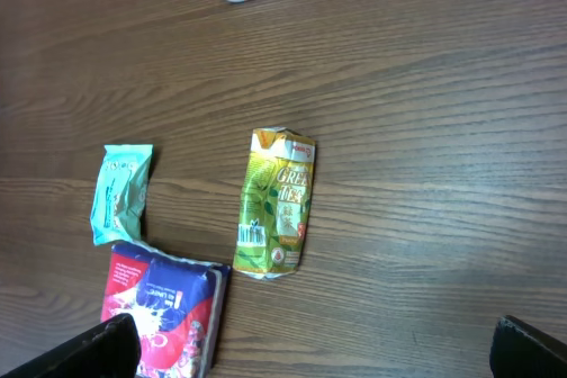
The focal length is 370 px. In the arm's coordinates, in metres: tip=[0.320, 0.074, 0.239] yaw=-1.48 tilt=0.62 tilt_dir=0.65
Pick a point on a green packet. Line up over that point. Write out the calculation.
Green packet: pixel (279, 170)
Where the gripper would land: (414, 263)
Error right in the image ≈ -0.112 m
Error up in the image ≈ 0.082 m
Image right, in the arm's axes = (cos(yaw), sin(yaw)) = (cos(-1.48), sin(-1.48)) = (0.091, -0.996)
Image up, in the arm's axes = (-sin(yaw), cos(yaw)) = (0.996, 0.091)
Move = error right × image right + error up × image up = -0.112 × (0.091, -0.996) + 0.082 × (0.996, 0.091) = (0.071, 0.119) m
New position = tip + move = (0.320, 0.074) + (0.071, 0.119) = (0.391, 0.193) m
Length of the move = √(0.071² + 0.119²) = 0.139 m
Lined up before the move (within 0.02 m)? 0.139 ≥ 0.02, so no
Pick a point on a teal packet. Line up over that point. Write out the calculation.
Teal packet: pixel (119, 197)
Where the gripper would land: (414, 263)
Error right in the image ≈ -0.330 m
Error up in the image ≈ 0.067 m
Image right, in the arm's axes = (cos(yaw), sin(yaw)) = (cos(-1.48), sin(-1.48)) = (0.091, -0.996)
Image up, in the arm's axes = (-sin(yaw), cos(yaw)) = (0.996, 0.091)
Move = error right × image right + error up × image up = -0.330 × (0.091, -0.996) + 0.067 × (0.996, 0.091) = (0.037, 0.335) m
New position = tip + move = (0.320, 0.074) + (0.037, 0.335) = (0.357, 0.409) m
Length of the move = √(0.037² + 0.335²) = 0.337 m
Lined up before the move (within 0.02 m)? 0.337 ≥ 0.02, so no
